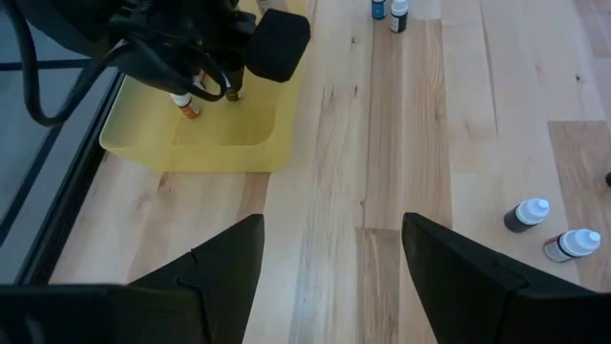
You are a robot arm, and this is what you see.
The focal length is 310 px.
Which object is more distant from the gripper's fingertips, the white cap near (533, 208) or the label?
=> label
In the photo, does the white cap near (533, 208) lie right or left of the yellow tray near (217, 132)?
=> right
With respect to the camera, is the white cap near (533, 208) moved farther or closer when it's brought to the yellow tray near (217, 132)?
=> farther
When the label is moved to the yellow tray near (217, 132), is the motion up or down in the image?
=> up
